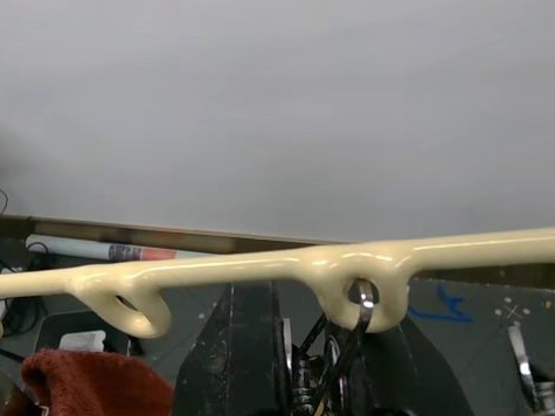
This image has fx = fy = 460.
Query: How far does the camera sit from the spot at (221, 244)? No need to be exact. Write numbers in words.
Result: forty-two inches
Query: What's the straight distance from the spot at (335, 335) over to the spot at (221, 244)? No need to be exact. Write numbers in words.
Result: forty inches
Query: how far away is the spot at (335, 335) from the camera in this shot
No need to be exact. Write numbers in words.
Result: three inches
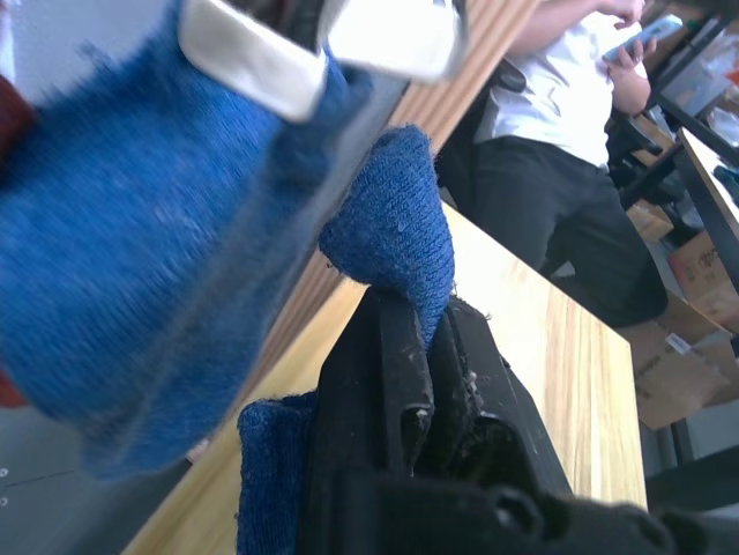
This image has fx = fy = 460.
Query: How far does the camera sit from the spot at (382, 254)? No need to be exact. Write numbers in words.
Result: three inches
Query: What's the straight distance from the spot at (684, 539) over to the spot at (280, 510)? No need to be exact. Write numbers in words.
Result: two inches
Query: how far away is the spot at (280, 510) from the camera in this shot
No need to be exact. Write numbers in words.
Result: three inches
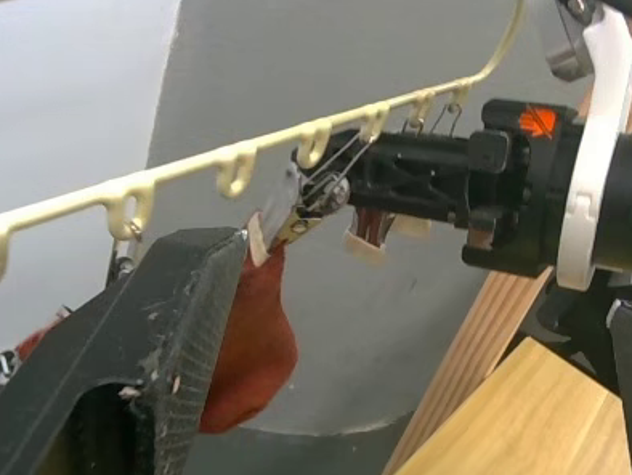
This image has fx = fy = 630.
Query: How far does the camera sit from the spot at (610, 143)? No need to be exact. Write numbers in words.
Result: seven inches
Query: What's the straight distance from the spot at (138, 366) over to the spot at (608, 153)? No need to be exact. Write numbers in words.
Result: seven inches
Query: how far away is the spot at (356, 138) from the camera in this shot
No need to be exact. Write numbers in words.
Result: eight inches
